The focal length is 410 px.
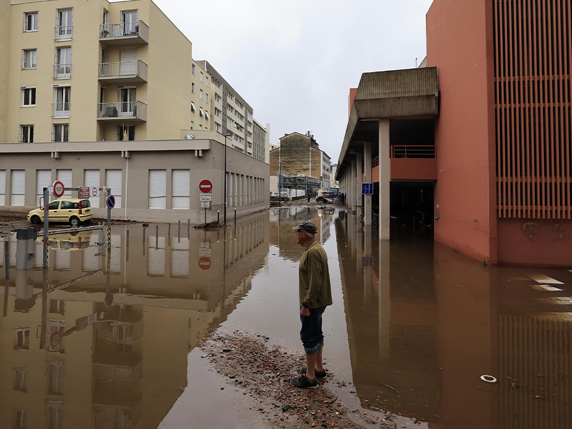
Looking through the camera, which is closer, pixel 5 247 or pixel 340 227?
pixel 5 247

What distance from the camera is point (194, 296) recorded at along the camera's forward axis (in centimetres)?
836

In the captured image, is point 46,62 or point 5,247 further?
point 46,62

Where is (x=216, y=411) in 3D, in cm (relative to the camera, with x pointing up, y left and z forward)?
(-188, 66, 384)

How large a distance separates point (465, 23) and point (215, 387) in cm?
1501

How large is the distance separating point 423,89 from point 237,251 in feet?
35.5

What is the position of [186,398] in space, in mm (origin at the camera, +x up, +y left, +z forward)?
(-1863, 1014, 4051)

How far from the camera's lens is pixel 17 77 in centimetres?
2993

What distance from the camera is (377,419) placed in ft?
12.4

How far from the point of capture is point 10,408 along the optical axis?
12.3ft

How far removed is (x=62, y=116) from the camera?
29.4 metres

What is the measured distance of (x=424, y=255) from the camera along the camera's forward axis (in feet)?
47.7

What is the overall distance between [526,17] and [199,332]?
42.9 feet

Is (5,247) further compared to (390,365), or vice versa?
(5,247)

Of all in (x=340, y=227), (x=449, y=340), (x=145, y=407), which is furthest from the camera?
(x=340, y=227)

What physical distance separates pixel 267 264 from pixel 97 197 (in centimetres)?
2030

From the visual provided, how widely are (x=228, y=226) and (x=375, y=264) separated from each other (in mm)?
13842

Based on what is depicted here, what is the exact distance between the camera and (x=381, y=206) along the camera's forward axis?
19.3 m

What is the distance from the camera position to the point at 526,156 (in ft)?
40.4

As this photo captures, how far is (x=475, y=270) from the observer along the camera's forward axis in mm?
11620

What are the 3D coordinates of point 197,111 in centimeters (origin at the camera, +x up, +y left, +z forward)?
(1133, 978, 4435)

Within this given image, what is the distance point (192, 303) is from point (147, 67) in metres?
26.6

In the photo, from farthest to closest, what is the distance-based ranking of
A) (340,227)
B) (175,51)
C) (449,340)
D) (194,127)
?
(194,127), (175,51), (340,227), (449,340)
